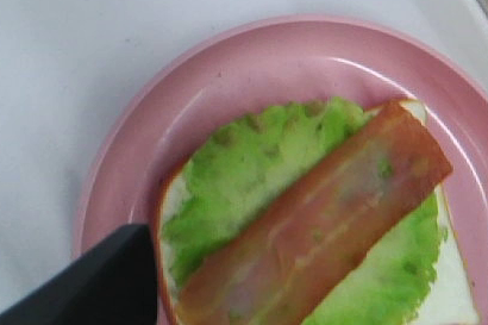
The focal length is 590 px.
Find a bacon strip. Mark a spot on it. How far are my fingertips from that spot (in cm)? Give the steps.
Where the fingertips would meet: at (322, 263), depth ≈ 12.1 cm
Bacon strip: at (246, 300), depth ≈ 22.7 cm
Forward = object depth - fingertip depth = 22.7 - 12.1 = 10.6 cm
Right of the fingertips ≈ -2.9 cm
Down from the fingertips ≈ 4.2 cm
Total distance = √(forward² + right² + down²) = √(10.6² + (-2.9)² + 4.2²) = 11.8 cm
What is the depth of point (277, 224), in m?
0.237
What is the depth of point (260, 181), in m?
0.244
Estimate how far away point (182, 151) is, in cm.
25.7
